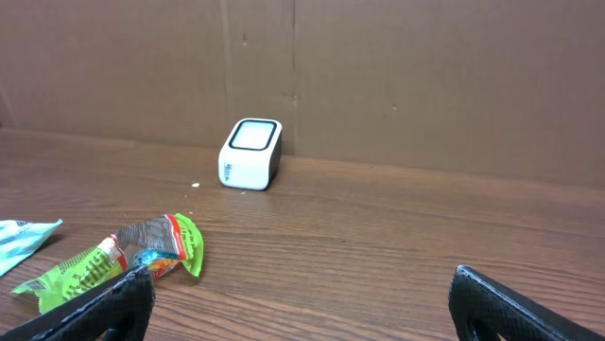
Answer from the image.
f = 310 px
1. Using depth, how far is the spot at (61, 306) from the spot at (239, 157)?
44.8cm.
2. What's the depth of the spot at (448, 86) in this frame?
54.6cm.
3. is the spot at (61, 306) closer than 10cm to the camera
Yes.
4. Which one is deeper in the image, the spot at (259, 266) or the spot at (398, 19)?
The spot at (398, 19).
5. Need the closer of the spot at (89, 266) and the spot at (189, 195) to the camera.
The spot at (89, 266).
